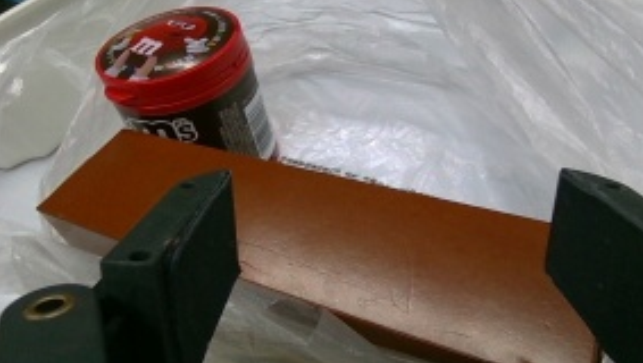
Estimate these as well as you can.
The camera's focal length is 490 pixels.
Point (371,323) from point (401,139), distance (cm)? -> ~14.7 cm.
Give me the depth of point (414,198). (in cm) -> ~15.3 cm.
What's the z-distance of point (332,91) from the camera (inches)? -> ~11.7 in.
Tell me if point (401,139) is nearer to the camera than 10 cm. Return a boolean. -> False
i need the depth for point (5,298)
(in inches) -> ~8.9 in.
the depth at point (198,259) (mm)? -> ~81 mm.
